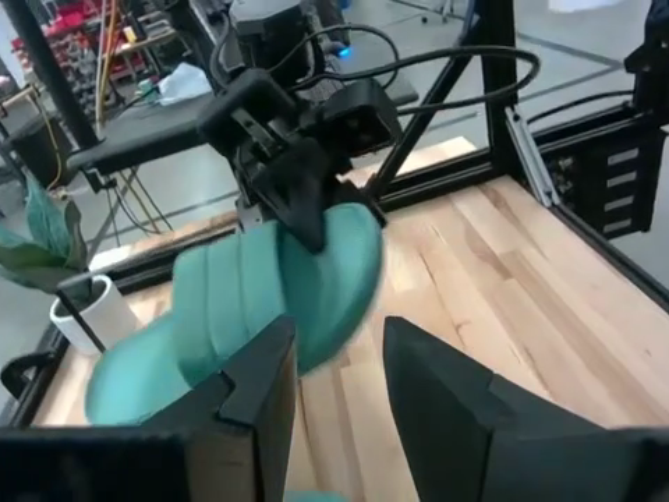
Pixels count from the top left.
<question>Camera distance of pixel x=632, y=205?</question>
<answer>Pixel x=632, y=205 sits about 78.9 centimetres away.</answer>
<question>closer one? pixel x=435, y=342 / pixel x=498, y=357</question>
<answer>Closer: pixel x=435, y=342</answer>
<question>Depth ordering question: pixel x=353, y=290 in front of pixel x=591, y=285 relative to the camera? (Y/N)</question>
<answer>Y</answer>
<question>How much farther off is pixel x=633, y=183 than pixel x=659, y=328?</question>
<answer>That's about 31.4 centimetres.</answer>
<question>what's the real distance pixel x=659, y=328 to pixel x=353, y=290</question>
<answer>Around 35.0 centimetres, point to point.</answer>
